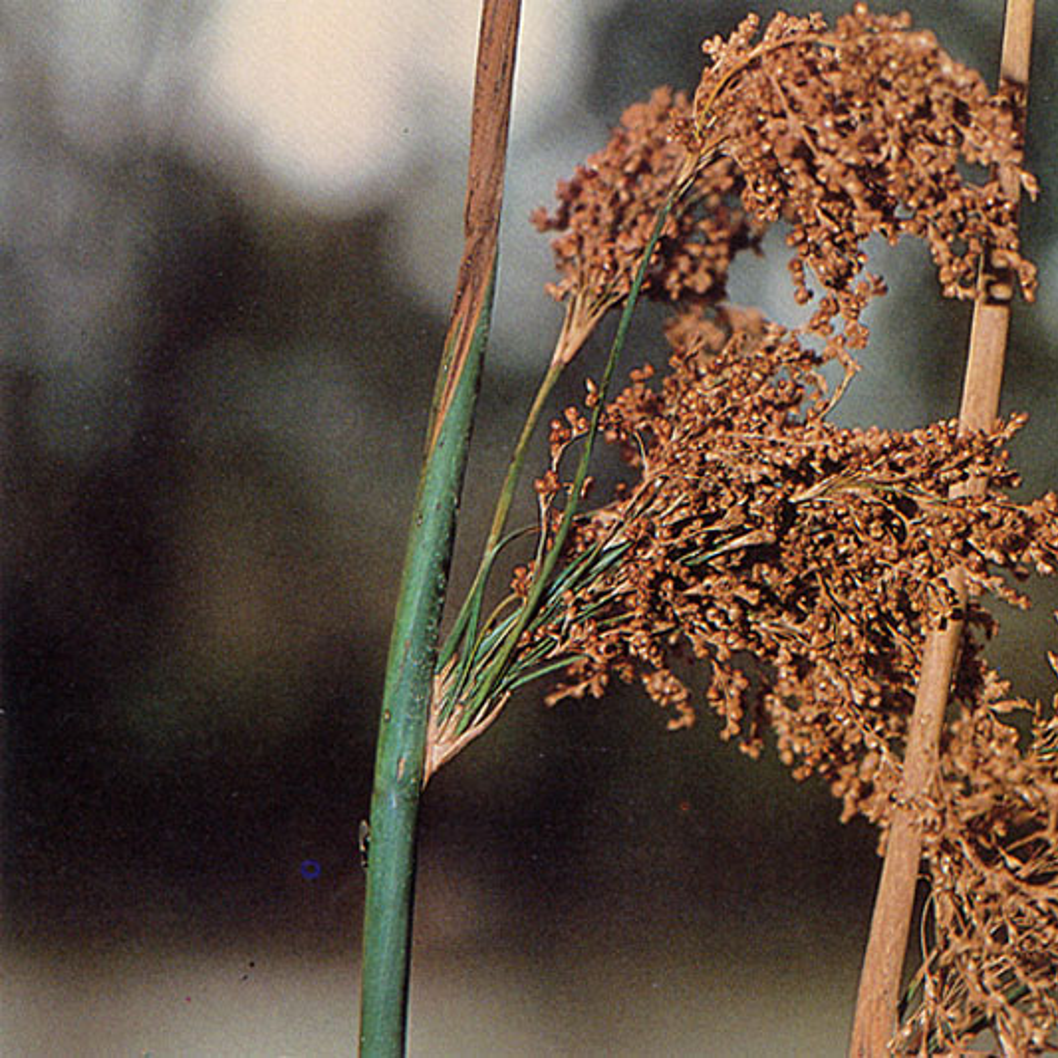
does the camera sit more than 0.13 m from the green stem at pixel (586, 451)
Write 1 for yes and 0 for no.

1

How much distance separates the camera from the spot at (82, 407) (m)? Round it. Just the number.

0.28

From the camera, how far is the spot at (46, 179) (m)? Round it. Just the number.

0.28

